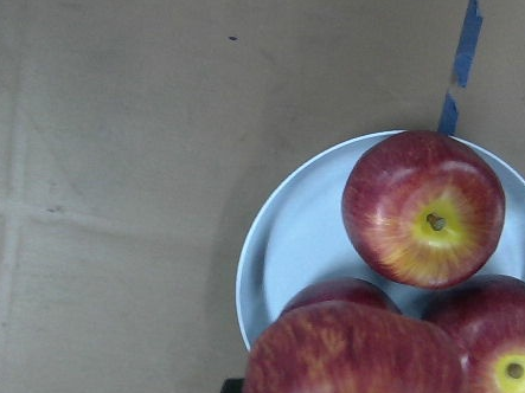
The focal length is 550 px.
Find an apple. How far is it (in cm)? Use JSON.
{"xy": [423, 198], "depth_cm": 24.6}
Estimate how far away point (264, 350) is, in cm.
13.2
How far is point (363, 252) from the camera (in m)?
0.265
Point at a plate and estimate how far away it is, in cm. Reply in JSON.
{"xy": [298, 245], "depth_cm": 31.6}
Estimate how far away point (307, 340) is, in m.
0.127
